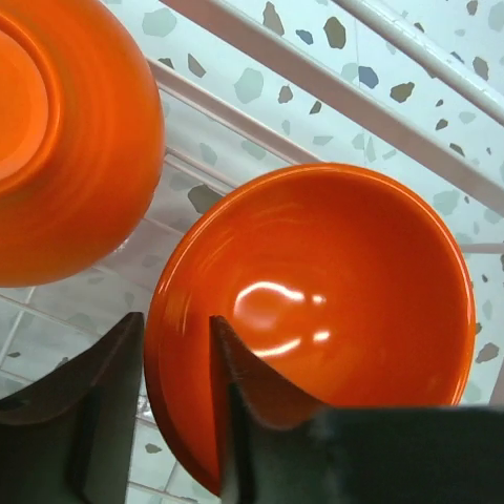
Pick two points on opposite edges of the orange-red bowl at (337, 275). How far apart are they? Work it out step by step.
Actual size ≈ 10.8 cm
Edges: (145, 368), (460, 252)
Size in pixels = √((460 − 145)² + (368 − 252)²) = 336 px
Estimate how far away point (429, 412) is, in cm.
3.3
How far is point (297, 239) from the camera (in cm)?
16.2
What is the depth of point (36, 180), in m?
0.10
